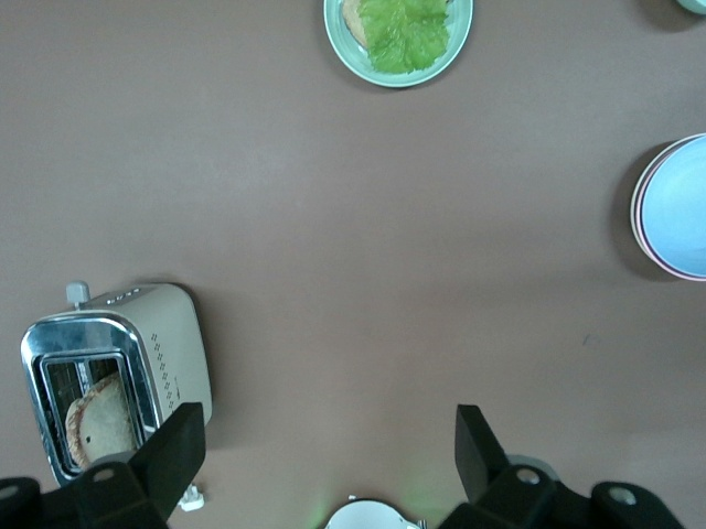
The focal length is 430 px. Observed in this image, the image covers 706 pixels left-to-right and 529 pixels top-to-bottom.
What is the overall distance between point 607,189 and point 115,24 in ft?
2.47

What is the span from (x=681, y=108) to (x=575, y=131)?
151mm

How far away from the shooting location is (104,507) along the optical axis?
0.298ft

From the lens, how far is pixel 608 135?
24.29 inches

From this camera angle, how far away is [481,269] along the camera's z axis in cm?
65.8

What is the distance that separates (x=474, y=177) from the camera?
0.63 m

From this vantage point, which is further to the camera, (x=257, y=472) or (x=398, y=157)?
(x=257, y=472)

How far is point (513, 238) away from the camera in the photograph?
64.8 cm

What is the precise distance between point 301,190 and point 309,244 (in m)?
0.08

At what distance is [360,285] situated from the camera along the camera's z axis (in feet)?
2.19

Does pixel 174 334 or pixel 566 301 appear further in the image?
pixel 566 301

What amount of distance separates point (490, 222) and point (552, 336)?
211 mm

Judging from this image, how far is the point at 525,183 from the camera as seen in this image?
0.63 metres

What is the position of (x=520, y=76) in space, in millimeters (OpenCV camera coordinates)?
(233, -275, 605)

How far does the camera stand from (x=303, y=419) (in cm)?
71.2

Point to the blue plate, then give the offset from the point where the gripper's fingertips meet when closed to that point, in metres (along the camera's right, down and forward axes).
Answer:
[678, 211], offset (0.478, -0.147, 0.450)

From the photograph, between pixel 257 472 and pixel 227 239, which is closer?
pixel 227 239

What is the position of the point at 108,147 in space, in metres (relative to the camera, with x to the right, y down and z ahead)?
(-0.372, -0.183, 0.636)
